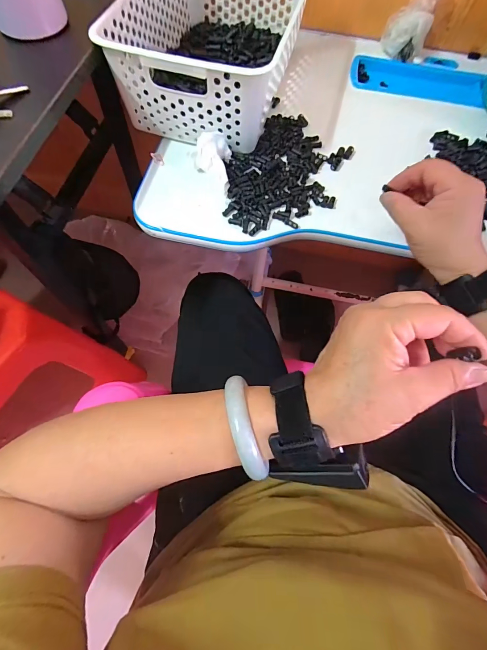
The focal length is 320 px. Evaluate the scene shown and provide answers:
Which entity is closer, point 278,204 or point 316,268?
point 278,204

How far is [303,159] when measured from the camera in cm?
41.9

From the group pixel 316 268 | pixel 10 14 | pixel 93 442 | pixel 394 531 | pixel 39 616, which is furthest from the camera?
pixel 316 268

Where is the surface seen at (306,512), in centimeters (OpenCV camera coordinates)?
(5.7, 16.9, 30.2)

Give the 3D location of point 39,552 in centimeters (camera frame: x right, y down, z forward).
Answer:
(-12.2, 13.4, 19.8)

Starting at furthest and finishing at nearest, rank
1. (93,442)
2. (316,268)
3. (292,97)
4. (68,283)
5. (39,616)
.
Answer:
1. (316,268)
2. (68,283)
3. (292,97)
4. (93,442)
5. (39,616)

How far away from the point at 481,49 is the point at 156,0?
1.822 feet

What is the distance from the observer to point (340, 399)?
18.8 cm

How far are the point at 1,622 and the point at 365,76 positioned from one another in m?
0.746

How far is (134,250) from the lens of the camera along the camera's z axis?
2.663 feet

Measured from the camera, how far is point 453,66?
0.546 m

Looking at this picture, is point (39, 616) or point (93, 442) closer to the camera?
point (39, 616)

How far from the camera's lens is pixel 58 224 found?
544 millimetres

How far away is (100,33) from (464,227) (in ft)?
1.417

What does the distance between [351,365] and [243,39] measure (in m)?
0.574

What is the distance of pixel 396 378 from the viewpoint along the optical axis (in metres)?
0.186

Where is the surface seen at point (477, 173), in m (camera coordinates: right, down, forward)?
(0.303, -0.197, 0.414)

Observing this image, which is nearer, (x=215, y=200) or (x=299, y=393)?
(x=299, y=393)

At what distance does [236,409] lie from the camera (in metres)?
0.208

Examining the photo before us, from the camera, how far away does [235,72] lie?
1.076 feet

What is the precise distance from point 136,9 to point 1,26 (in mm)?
162

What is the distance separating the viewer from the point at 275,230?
38.2 centimetres

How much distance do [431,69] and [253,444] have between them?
0.683m
